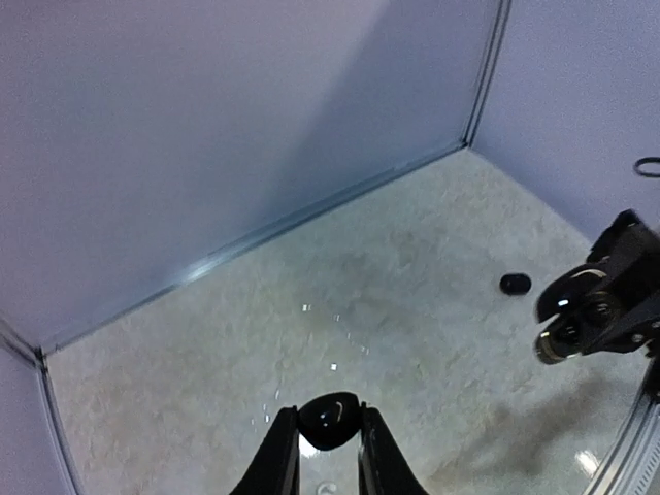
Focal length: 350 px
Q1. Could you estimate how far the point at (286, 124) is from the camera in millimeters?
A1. 555

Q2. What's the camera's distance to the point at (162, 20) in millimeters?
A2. 328

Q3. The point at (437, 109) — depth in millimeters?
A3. 785

